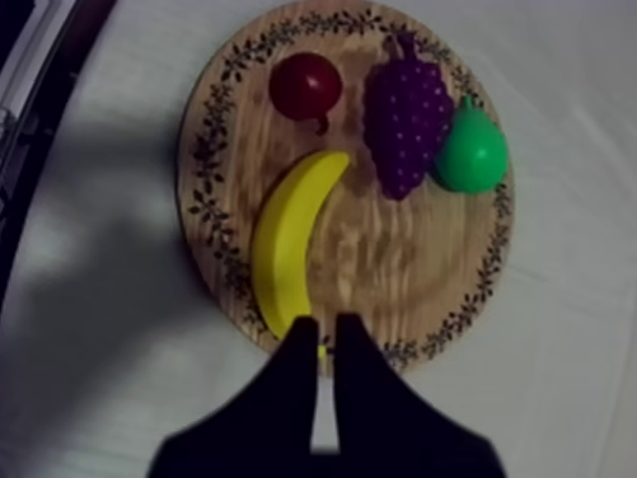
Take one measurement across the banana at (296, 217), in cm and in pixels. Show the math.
True size ≈ 11.8 cm
Edges: (268, 327), (312, 156)
Size in pixels = √((312 − 268)² + (327 − 156)²) = 177 px
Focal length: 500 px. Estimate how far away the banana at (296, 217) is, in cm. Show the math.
Distance from the camera = focal length × true size / size in pixels = 500 × 11.8 / 177 = 33.3 cm
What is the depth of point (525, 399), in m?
0.470
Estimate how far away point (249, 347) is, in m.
0.334
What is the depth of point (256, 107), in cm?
33.3
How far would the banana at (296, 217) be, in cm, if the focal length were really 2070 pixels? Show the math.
Distance from the camera = focal length × true size / size in pixels = 2070 × 11.8 / 177 = 138.0 cm
